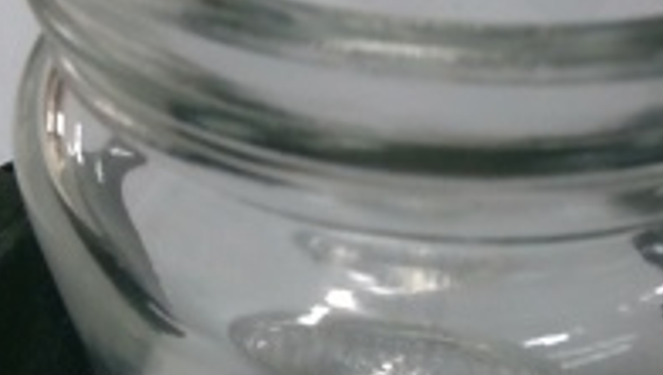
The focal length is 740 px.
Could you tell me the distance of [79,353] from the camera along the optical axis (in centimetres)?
9.3

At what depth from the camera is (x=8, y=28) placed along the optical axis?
0.209 metres

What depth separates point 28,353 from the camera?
8.2 cm

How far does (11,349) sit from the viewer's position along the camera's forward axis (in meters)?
0.078
